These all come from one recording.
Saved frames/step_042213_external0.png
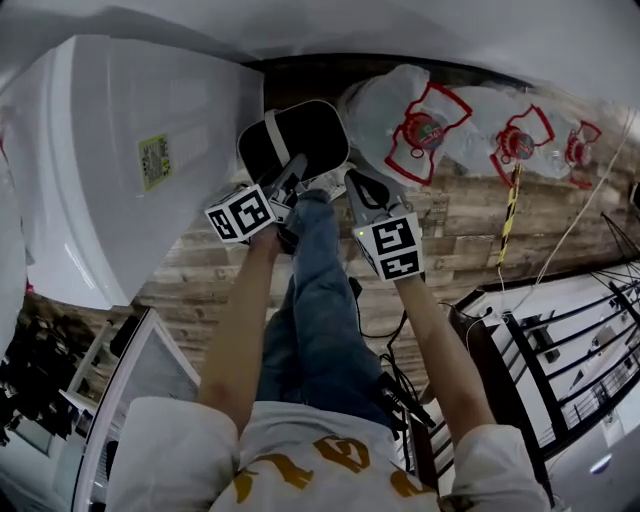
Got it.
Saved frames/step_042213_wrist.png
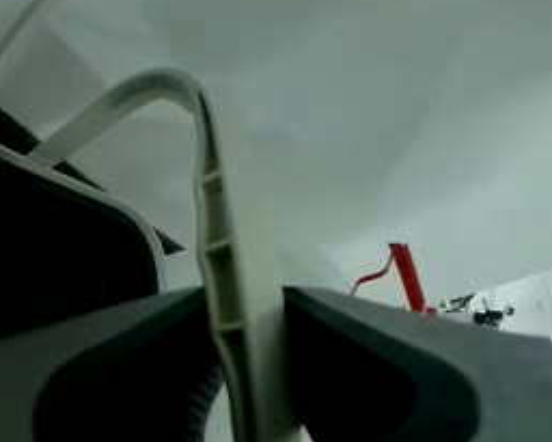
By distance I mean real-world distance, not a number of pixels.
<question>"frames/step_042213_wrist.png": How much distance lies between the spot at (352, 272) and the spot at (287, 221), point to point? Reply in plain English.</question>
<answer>A string stretched from the spot at (352, 272) to the spot at (287, 221) would measure 232 mm.</answer>
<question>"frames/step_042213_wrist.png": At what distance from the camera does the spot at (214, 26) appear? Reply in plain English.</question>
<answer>Measured from the camera, the spot at (214, 26) is 254 mm away.</answer>
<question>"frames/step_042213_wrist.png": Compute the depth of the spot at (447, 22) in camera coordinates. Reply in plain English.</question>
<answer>The range from the camera to the spot at (447, 22) is 240 mm.</answer>
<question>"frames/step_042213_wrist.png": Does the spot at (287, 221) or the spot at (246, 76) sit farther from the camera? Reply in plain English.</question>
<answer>Between the spot at (246, 76) and the spot at (287, 221), the one that lies farther from the camera is the spot at (287, 221).</answer>
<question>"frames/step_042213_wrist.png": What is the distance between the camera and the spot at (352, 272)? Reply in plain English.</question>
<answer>The photo places the spot at (352, 272) at a depth of 678 mm.</answer>
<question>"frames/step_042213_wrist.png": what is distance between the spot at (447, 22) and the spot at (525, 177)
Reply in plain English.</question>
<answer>Measured in 3D, the distance from the spot at (447, 22) to the spot at (525, 177) is 298 mm.</answer>
